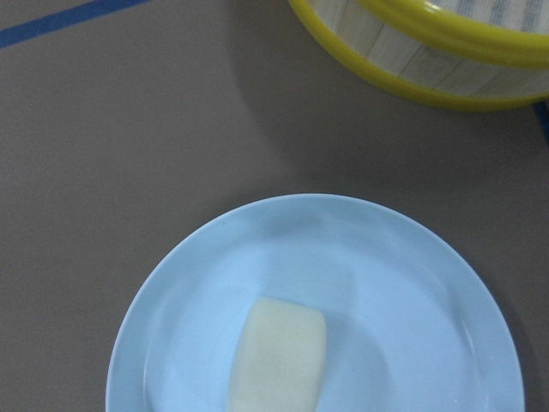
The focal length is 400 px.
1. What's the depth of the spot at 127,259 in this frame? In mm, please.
205 mm.
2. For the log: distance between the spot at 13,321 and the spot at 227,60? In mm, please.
175 mm.
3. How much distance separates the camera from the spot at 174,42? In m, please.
0.214 m.
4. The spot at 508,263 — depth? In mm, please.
204 mm.
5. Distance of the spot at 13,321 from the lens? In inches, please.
8.0 in.
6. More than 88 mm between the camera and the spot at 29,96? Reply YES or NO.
YES.
